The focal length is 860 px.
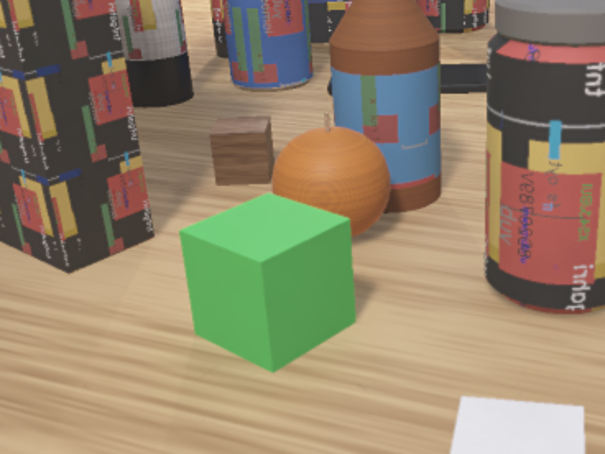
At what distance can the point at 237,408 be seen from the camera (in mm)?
336

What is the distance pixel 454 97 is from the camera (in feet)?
2.319

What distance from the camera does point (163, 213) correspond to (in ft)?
1.721

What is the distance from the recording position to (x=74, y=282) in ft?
1.472

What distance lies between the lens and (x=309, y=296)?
0.361 metres

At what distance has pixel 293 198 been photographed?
0.443m

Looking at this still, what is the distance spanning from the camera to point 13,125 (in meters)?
0.440

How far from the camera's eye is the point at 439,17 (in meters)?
0.923
